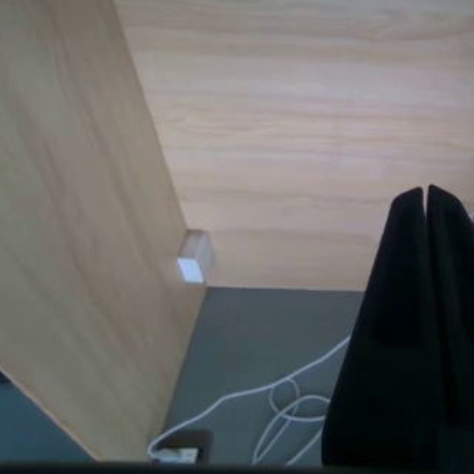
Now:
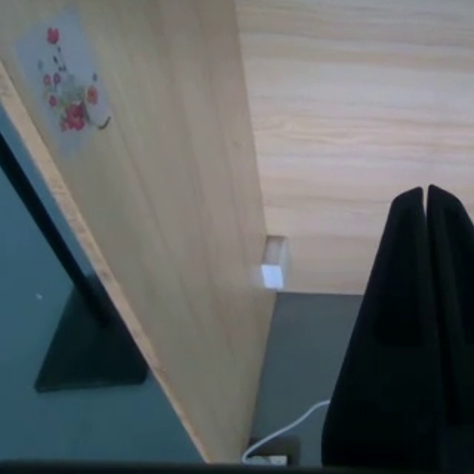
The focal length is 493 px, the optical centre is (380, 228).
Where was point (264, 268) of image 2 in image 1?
[181, 262]
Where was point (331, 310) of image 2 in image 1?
[255, 303]
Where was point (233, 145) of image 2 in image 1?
[116, 137]
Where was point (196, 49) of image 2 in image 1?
[42, 40]
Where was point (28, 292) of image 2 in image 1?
out of view
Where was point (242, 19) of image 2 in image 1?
[122, 14]
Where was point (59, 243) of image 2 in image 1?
out of view
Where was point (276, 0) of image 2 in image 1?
out of view
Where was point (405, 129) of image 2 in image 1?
[303, 122]
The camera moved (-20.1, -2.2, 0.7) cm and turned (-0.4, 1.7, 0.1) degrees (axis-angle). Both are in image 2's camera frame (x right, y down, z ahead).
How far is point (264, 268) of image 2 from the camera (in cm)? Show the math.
Same point in image 1: (181, 262)
Lens distortion: small
Corrected for the turn = (181, 262) rotated by (0.4, -1.7, -0.1) degrees = (164, 259)
Disparity in x = 164 - 264 = -100 px
Pixels from centre = 164 - 380 = -216 px
Depth = (focal length · move right - pixels from centre · move ahead) / disparity = (493 · (-20.1) - (-216) · 0.7) / (-100) = (-9909.3 - (-151.2)) / (-100) = -9758.1 / (-100) = 97.6 cm
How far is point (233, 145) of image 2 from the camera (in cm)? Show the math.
Same point in image 1: (116, 137)
Lens distortion: small
Corrected for the turn = (116, 137) rotated by (0.4, -1.7, -0.1) degrees = (96, 132)
Disparity in x = 96 - 233 = -137 px
Pixels from centre = 96 - 380 = -284 px
Depth = (focal length · move right - pixels from centre · move ahead) / disparity = (493 · (-20.1) - (-284) · 0.7) / (-137) = (-9909.3 - (-198.8)) / (-137) = -9710.5 / (-137) = 70.9 cm
